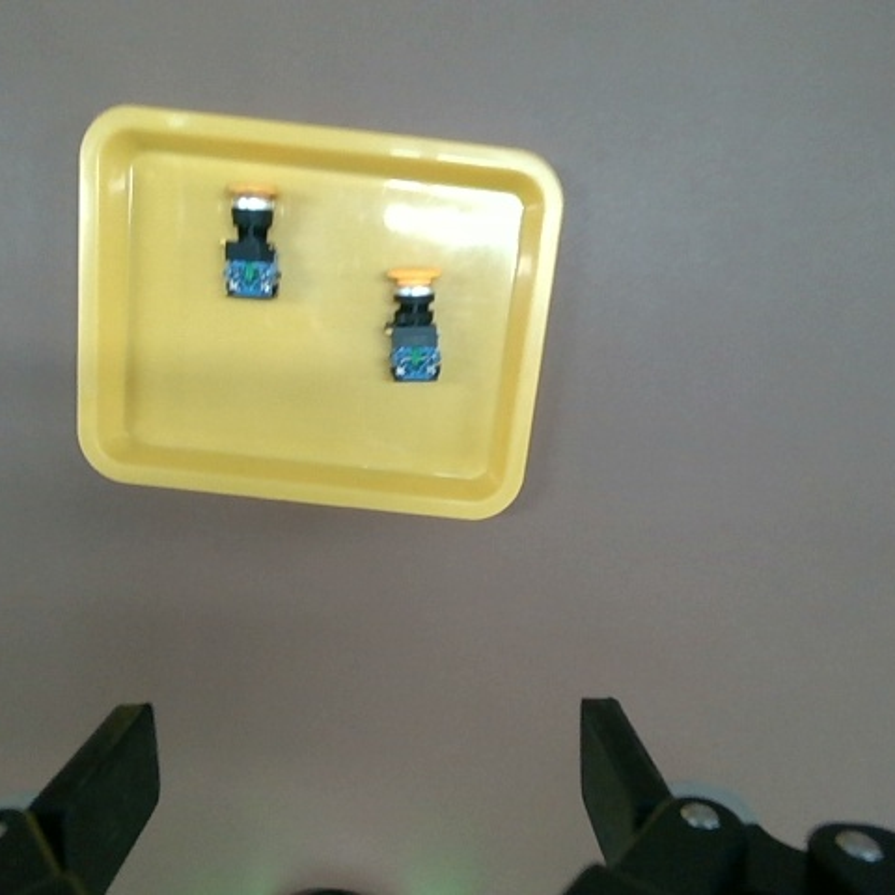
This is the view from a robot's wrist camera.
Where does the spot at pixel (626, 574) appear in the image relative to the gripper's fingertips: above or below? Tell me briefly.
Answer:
The spot at pixel (626, 574) appears above the gripper's fingertips in the image.
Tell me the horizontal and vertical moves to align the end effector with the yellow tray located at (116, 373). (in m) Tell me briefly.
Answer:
0.211 m left and 0.073 m up, roughly.
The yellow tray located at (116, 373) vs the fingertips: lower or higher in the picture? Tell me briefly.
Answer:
The yellow tray located at (116, 373) is higher in the picture.
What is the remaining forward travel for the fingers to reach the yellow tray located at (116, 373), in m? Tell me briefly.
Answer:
Still 0.389 m.
